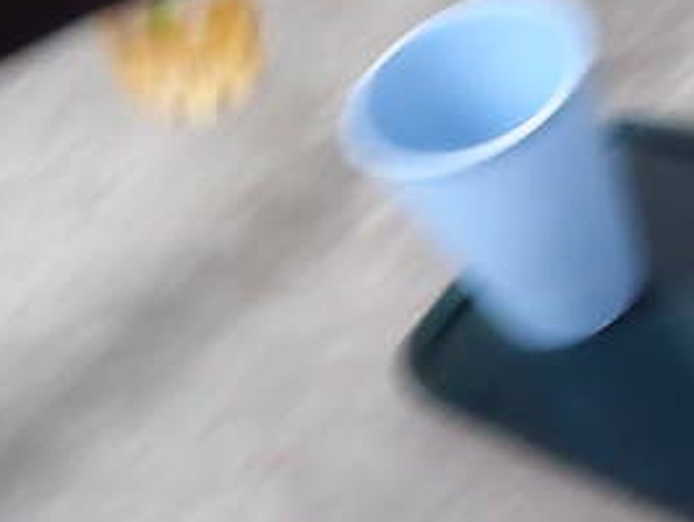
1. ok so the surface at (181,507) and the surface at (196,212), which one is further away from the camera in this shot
surface at (196,212)
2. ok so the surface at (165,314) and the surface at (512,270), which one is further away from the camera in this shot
surface at (165,314)
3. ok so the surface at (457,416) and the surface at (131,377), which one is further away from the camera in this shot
surface at (131,377)
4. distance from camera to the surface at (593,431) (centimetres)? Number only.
39.3
